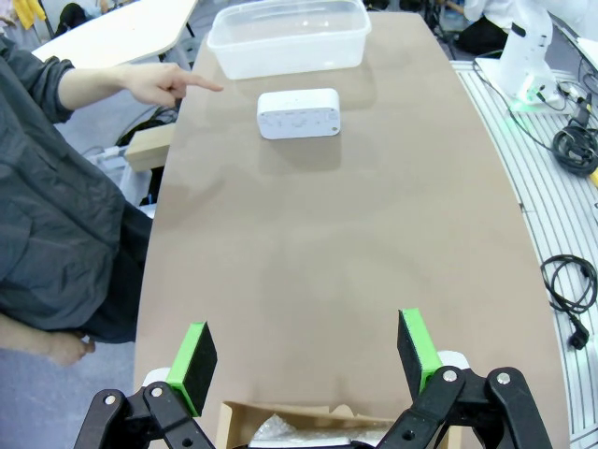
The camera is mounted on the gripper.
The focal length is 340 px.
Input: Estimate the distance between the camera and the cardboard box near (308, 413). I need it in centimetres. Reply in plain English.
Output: I'd estimate 30.3 cm.
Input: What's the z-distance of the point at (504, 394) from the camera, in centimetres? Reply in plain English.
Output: Its depth is about 7.9 cm.
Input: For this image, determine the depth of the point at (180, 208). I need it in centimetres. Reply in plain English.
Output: Maybe 53.2 cm.
